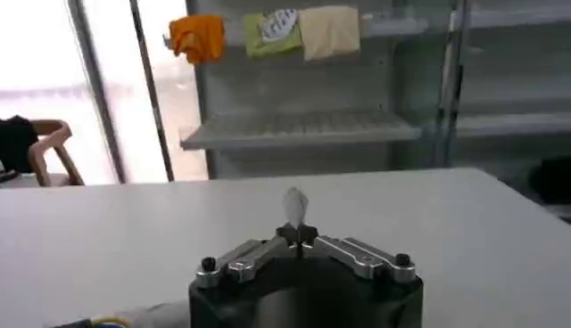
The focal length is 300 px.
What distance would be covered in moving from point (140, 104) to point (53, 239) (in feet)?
4.817

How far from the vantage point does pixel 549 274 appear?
303mm

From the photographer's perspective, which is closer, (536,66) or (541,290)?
(541,290)

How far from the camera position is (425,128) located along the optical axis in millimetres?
1073

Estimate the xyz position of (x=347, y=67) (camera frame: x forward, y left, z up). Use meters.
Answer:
(1.361, -0.270, 0.472)

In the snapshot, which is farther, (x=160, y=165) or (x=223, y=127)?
(x=160, y=165)

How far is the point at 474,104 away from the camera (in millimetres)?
1388

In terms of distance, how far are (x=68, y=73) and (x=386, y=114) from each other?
70.96 inches

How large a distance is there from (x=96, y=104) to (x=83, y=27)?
0.415 metres

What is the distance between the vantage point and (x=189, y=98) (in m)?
1.647

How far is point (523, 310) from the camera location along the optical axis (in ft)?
0.867

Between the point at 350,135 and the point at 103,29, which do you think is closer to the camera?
the point at 350,135

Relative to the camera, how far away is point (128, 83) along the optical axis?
1.676 m

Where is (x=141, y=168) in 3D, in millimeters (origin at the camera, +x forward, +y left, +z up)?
(1861, 934, 10)

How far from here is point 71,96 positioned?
1.763 metres

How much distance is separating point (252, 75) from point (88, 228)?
1098 mm

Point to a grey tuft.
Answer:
(294, 205)

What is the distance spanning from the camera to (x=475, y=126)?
3.544 feet
